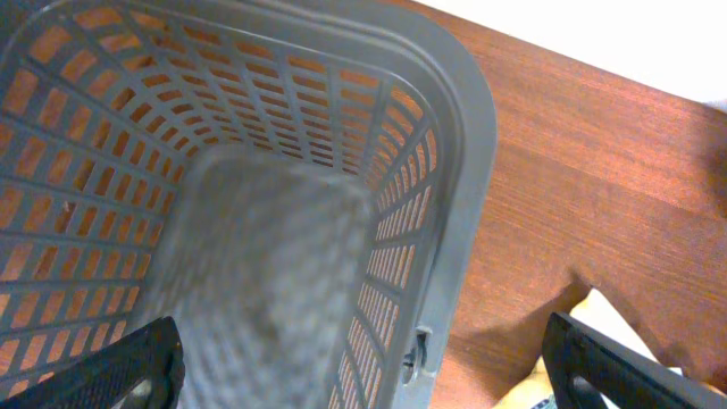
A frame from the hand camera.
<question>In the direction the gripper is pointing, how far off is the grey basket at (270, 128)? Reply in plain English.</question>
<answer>Moving straight along its axis, the tool tip reaches the level of the grey basket after 28.7cm.</answer>
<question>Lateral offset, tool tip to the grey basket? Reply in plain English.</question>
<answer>Relative to the jaws, the side-to-side position of the grey basket is 9.2cm left.</answer>
